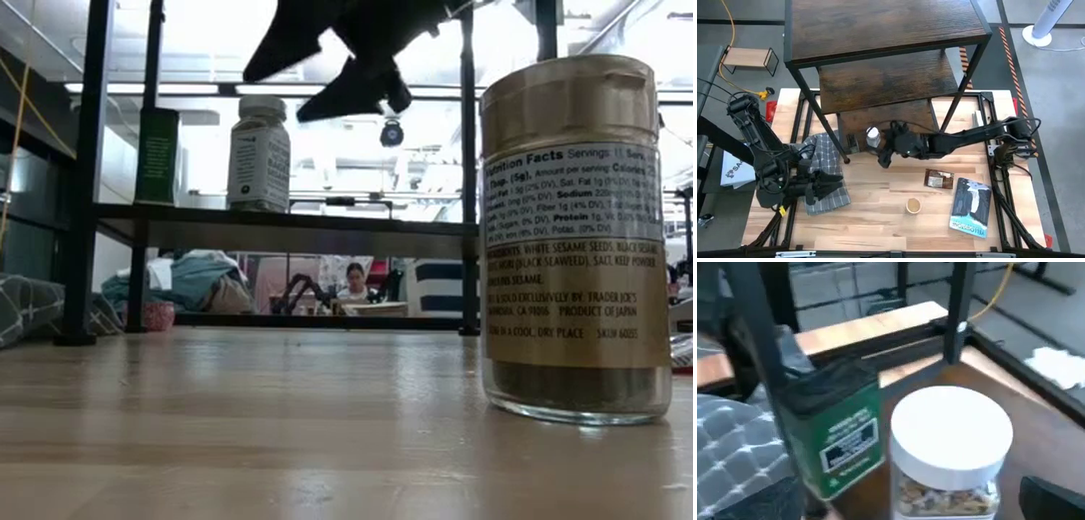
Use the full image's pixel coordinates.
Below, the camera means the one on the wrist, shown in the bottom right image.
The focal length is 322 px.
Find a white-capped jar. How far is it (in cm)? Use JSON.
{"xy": [950, 482], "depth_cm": 11.1}
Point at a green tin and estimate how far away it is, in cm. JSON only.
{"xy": [842, 433], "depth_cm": 19.4}
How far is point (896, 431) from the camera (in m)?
0.116
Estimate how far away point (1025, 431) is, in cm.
26.3
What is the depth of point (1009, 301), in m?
2.588
